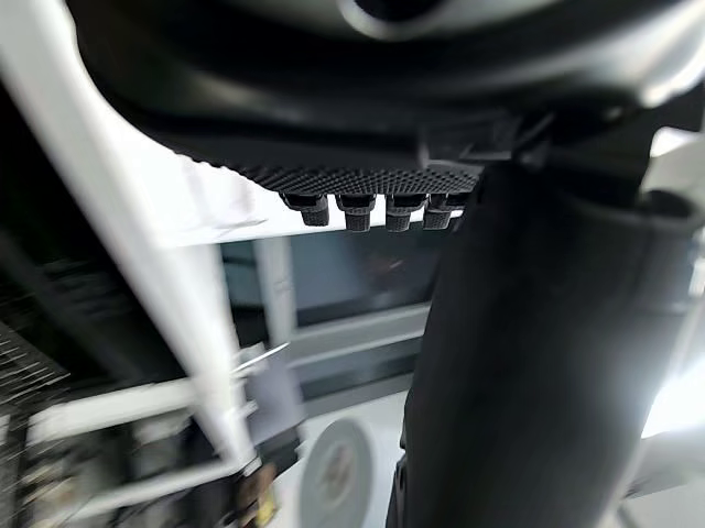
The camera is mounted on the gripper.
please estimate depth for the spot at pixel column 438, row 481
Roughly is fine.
0.06 meters
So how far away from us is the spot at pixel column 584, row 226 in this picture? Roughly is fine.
0.05 meters
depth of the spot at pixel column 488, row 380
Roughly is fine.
0.06 meters
